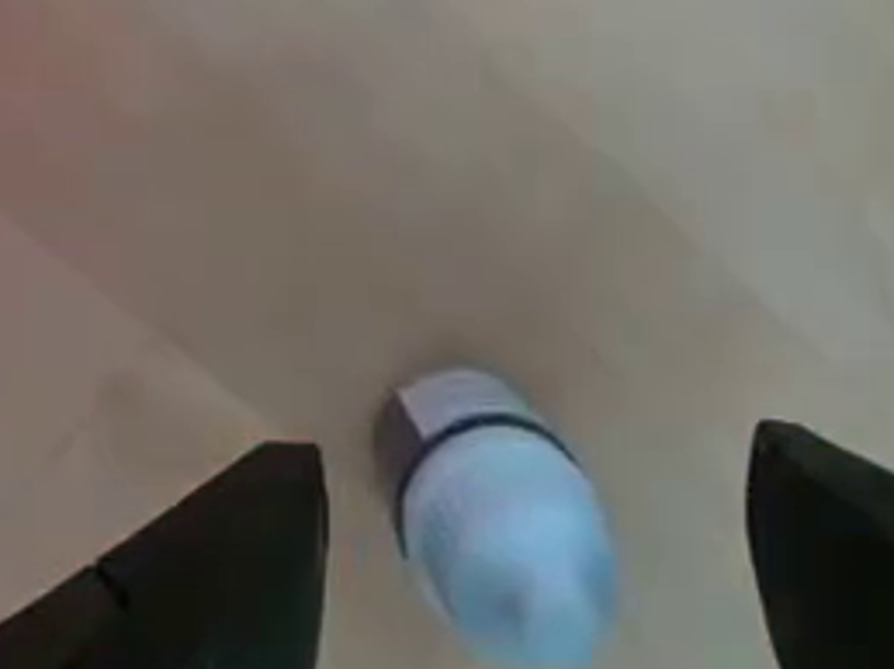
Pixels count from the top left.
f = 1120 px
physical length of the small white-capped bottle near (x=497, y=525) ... 3.5 cm.
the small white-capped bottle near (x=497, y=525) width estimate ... 2.1 cm.
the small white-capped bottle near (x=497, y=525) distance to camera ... 10.7 cm.
